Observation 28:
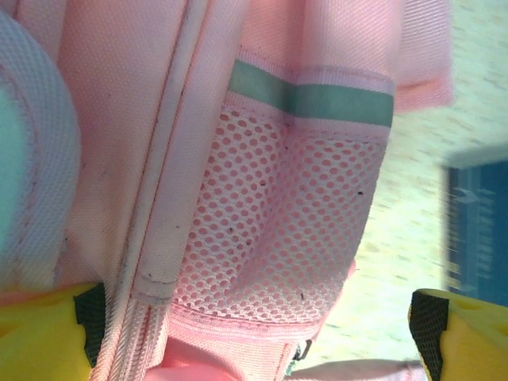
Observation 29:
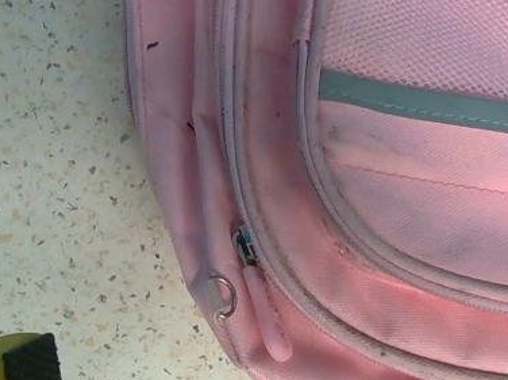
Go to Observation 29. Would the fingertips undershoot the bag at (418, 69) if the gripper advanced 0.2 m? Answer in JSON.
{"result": false}
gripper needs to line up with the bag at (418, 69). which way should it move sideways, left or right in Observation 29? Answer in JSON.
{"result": "right"}
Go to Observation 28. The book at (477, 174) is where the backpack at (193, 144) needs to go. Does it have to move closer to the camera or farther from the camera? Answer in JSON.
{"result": "farther"}
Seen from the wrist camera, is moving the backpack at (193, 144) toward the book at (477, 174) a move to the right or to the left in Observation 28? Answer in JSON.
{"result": "right"}
